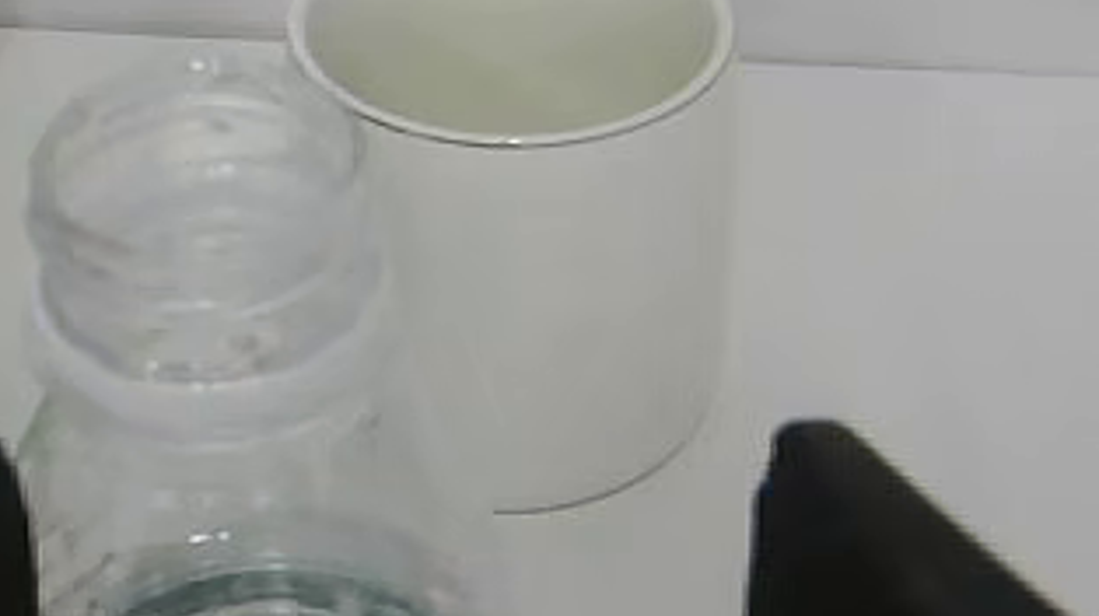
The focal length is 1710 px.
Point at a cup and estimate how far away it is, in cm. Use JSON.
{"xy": [530, 61], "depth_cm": 35.2}
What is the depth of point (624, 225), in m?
0.289
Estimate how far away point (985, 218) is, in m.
0.385
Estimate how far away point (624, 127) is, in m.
0.280
